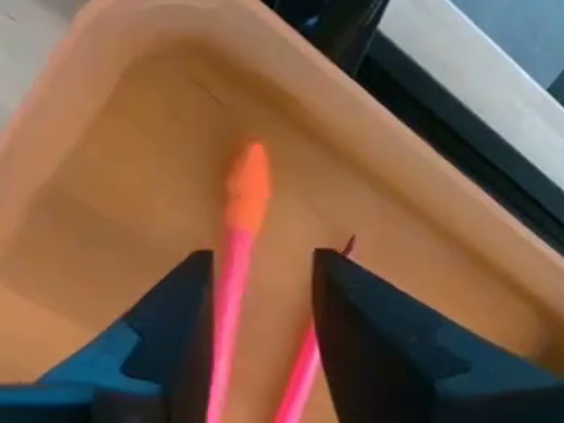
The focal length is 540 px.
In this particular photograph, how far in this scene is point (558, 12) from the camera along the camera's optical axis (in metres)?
0.83

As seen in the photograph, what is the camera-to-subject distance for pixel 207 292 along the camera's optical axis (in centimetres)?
8.7

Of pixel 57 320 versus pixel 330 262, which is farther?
pixel 57 320

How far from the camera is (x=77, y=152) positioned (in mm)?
142

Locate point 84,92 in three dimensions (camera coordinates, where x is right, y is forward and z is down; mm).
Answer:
(-53, 137, -32)

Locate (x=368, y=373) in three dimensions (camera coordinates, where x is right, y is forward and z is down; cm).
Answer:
(1.2, 8.0, 2.3)

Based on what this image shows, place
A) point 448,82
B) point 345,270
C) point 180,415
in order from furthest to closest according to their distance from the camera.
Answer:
1. point 448,82
2. point 345,270
3. point 180,415

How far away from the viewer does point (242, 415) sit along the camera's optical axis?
177 mm

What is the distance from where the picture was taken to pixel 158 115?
0.14m

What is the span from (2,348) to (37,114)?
72 mm

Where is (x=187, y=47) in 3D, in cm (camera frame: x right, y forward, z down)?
(-2.5, 13.9, -4.3)

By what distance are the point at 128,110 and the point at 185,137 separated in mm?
17

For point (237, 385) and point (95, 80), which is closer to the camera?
point (95, 80)

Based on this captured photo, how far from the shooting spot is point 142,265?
0.16 m

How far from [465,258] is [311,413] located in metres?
0.07

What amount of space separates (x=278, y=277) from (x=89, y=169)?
6.5cm

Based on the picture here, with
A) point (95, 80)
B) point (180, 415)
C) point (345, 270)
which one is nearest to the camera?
point (180, 415)

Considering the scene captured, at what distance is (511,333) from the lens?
0.19 meters

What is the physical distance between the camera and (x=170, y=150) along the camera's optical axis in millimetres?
148

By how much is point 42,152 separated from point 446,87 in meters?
0.12

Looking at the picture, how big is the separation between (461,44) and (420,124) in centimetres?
2.5

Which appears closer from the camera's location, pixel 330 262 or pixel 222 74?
pixel 330 262

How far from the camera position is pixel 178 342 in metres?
0.07
